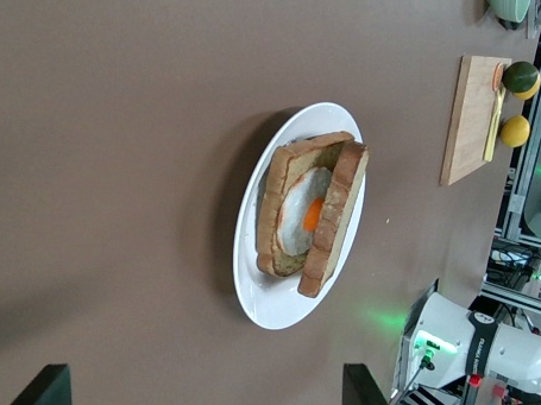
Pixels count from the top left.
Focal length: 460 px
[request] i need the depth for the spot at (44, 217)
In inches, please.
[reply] 10.1 in.
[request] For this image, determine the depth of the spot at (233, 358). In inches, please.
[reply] 17.9 in.
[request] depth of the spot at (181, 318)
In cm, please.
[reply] 37.5 cm.
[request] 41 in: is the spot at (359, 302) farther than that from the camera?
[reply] No.
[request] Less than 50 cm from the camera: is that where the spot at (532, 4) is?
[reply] No.
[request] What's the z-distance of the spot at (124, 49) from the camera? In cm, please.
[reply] 27.4 cm.
